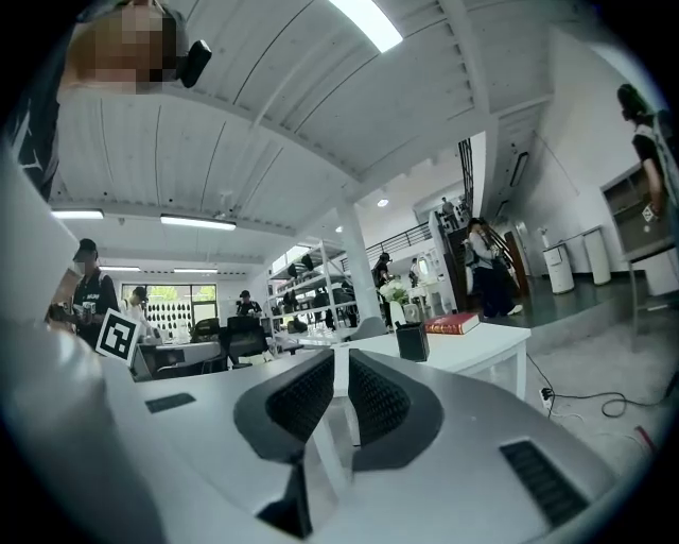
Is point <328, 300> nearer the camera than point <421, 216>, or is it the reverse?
point <328, 300>
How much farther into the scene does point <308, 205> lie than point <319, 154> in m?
approx. 1.12 m
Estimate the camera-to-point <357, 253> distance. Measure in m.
approx. 2.25 m
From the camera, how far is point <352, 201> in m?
approx. 2.54 m
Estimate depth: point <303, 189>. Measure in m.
approx. 2.36 m
